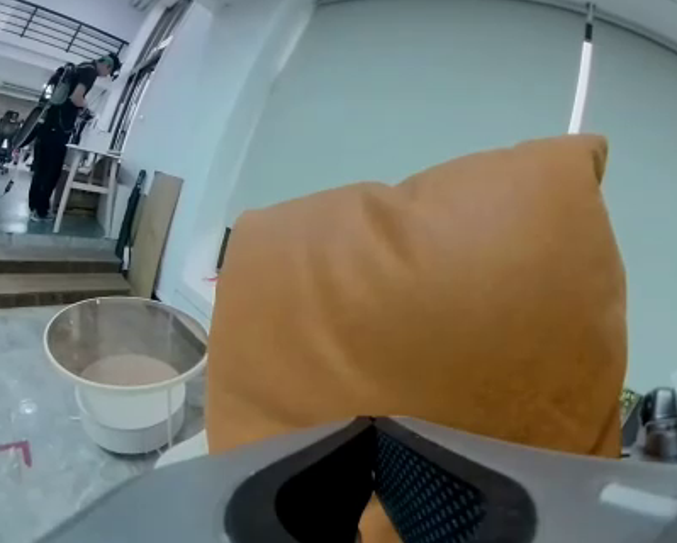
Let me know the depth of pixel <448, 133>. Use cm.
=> Roughly 100.8cm
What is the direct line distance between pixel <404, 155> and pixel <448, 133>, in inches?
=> Roughly 8.7in
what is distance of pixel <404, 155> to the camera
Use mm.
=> Roughly 1109mm
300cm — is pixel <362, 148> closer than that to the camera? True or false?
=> True
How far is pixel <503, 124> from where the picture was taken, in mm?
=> Roughly 888mm
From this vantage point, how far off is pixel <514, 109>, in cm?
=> Roughly 86.0cm
